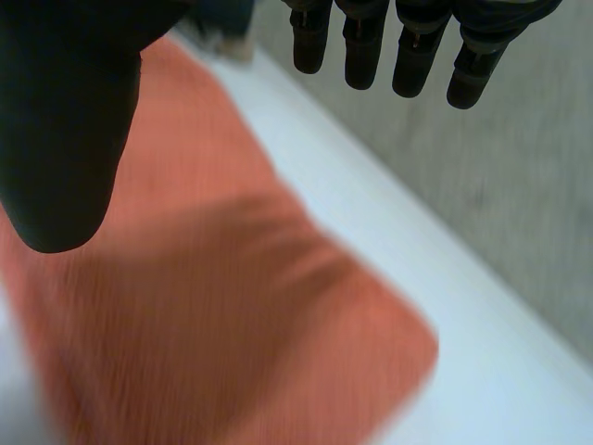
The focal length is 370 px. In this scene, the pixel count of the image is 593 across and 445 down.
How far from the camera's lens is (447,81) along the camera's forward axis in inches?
24.16

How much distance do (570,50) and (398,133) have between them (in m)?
0.267

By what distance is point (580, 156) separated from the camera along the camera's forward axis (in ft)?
1.724

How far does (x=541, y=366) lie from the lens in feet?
1.414

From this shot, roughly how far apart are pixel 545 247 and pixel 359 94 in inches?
16.28

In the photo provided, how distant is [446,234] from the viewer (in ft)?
2.051

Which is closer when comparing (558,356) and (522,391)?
(522,391)

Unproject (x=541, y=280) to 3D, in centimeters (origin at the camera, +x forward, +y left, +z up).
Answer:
(56.7, -38.9, -9.6)

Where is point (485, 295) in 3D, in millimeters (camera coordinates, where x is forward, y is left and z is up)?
(501, -265, -105)

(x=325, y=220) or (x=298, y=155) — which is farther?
(x=298, y=155)

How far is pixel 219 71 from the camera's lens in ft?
1.652

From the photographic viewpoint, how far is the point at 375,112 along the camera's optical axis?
2.258 ft

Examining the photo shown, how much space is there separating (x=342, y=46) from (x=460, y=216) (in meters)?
0.393

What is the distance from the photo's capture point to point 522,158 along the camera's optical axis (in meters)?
0.566

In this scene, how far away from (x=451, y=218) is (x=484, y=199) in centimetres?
6.0

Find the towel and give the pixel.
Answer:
(242, 324)

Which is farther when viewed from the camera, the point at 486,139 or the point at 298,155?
the point at 486,139

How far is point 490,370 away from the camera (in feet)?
1.106
